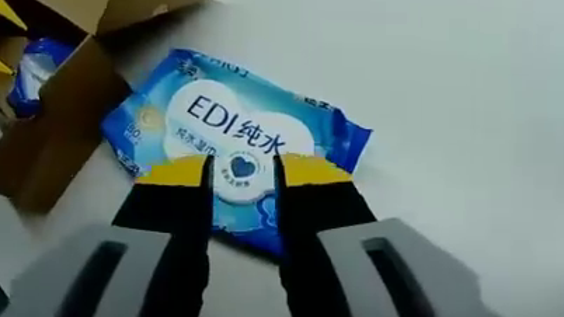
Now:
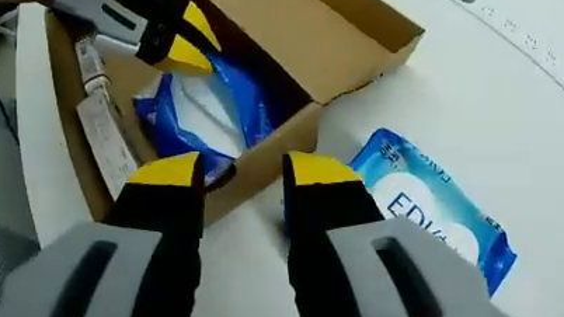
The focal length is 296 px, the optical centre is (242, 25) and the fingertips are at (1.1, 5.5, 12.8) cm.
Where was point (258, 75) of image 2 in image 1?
[69, 37]
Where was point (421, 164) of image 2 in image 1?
[215, 68]
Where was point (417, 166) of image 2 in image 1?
[211, 70]
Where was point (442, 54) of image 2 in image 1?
out of view
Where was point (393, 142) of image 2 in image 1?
[185, 57]
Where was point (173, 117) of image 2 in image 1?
[20, 92]
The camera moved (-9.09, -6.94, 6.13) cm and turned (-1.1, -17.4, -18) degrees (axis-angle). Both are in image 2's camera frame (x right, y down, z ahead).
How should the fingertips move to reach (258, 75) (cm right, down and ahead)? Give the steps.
In image 1: (69, 37)
Lens distortion: too large to triangulate
Depth ≈ 22.5 cm
Right of the camera = (x - centre x) · depth / focal length = (258 - 242) · 22.5 / 296 = 1.2 cm
Down from the camera = (y - centre y) · depth / focal length = (75 - 25) · 22.5 / 296 = 3.8 cm
From the fingertips = (right, down, depth) - fingertips = (1.2, 3.8, 22.5) - (1.1, 5.5, 12.8) = (0.1, -1.7, 9.7) cm
Would the fingertips close on that exact spot? no
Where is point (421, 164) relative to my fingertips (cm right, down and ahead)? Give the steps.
In image 1: (215, 68)
Lens distortion: too large to triangulate
Depth ≈ 17.0 cm
Right of the camera ≈ 13.1 cm
Down from the camera ≈ 10.2 cm
From the fingertips = (right, down, depth) - fingertips = (13.1, 10.2, 17.0) - (1.1, 5.5, 12.8) = (12.0, 4.7, 4.2) cm
Would the fingertips close on that exact spot? no
